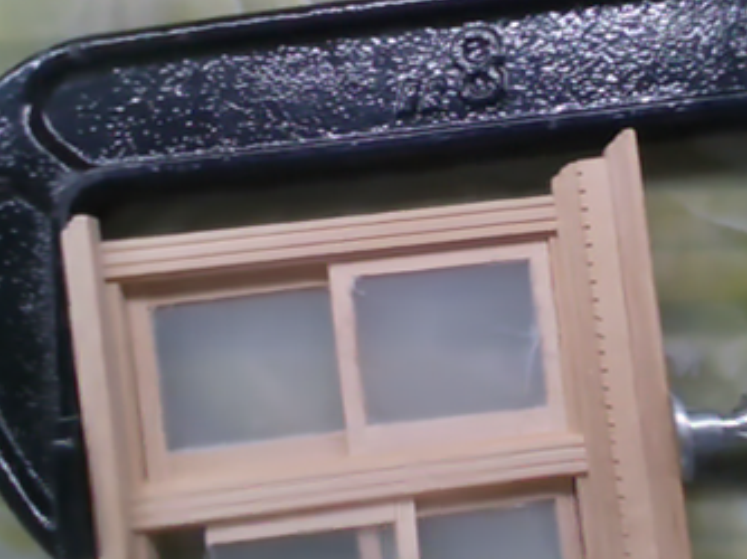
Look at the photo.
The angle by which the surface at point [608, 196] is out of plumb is 69°.
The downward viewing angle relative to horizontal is 83°.
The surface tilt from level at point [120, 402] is 77°.
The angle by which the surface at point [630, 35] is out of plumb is 86°.
